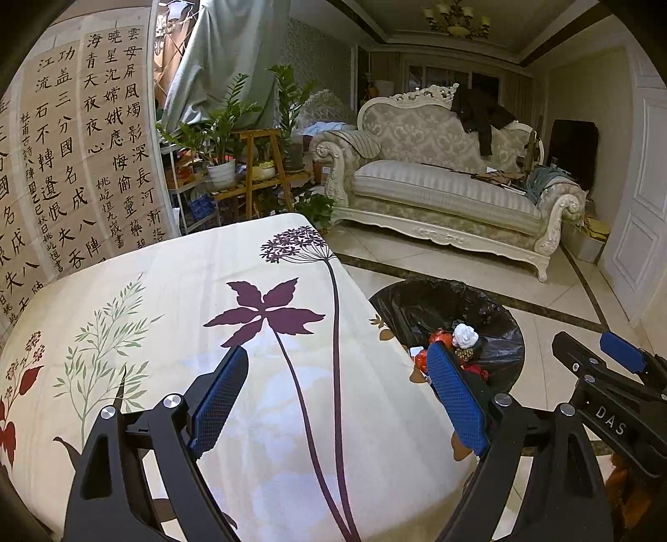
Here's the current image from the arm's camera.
> Please tell me whether the spot at pixel column 166, row 374 or the spot at pixel column 399, row 259 is farther from the camera.
[A] the spot at pixel column 166, row 374
[B] the spot at pixel column 399, row 259
[B]
> Checking: how far is the spot at pixel column 525, row 264 from my camera right now?
[A] 221.0 centimetres
[B] 147.8 centimetres
[C] 330.4 centimetres
[B]
> Camera distance of the spot at pixel column 320, row 158?
[A] 99.7 centimetres
[B] 157.8 centimetres
[B]
> The spot at pixel column 170, row 446 — depth?
[A] 4.7 centimetres
[B] 8.6 centimetres
[A]
> distance from the spot at pixel column 278, row 222 to the spot at pixel column 327, row 298?
[A] 24.4 centimetres
[B] 13.5 centimetres
[A]
> Between the spot at pixel column 170, row 446 and the spot at pixel column 166, row 374, how far is it?
[A] 45.5 centimetres
[B] 214.8 centimetres
[C] 20.9 centimetres
[D] 98.8 centimetres
[C]
> Is the spot at pixel column 278, row 222 nearer the camera than the spot at pixel column 327, row 298, or is it the reverse?
[A] the spot at pixel column 278, row 222
[B] the spot at pixel column 327, row 298
[B]
> From the spot at pixel column 320, row 158, how far is the spot at pixel column 399, row 259?
[A] 85.0 centimetres
[B] 319.3 centimetres
[C] 164.7 centimetres
[A]
